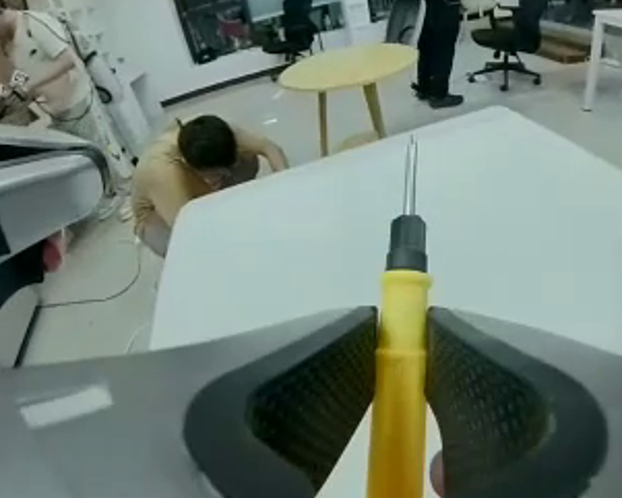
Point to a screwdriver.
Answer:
(399,414)

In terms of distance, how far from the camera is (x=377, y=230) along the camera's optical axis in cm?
36.8

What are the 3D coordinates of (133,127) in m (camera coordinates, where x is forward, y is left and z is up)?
(3.387, 2.110, 1.262)

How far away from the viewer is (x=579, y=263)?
9.54 inches

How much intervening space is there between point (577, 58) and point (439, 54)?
204.9cm

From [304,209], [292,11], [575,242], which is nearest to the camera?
[575,242]

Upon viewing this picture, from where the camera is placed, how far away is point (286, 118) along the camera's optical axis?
9.624ft

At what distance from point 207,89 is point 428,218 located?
4.93 metres

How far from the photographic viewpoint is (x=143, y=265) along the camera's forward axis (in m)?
1.90

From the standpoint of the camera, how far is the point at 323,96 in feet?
4.22

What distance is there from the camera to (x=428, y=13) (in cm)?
162.3

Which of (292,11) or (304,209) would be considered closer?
(304,209)

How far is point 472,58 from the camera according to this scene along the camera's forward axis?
2800 millimetres

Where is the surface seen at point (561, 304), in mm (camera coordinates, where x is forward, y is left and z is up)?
(230, -218, -64)

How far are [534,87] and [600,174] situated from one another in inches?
105.65

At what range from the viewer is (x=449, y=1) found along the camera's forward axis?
1503 millimetres

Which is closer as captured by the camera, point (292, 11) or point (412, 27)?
point (412, 27)

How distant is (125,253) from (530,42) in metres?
3.51
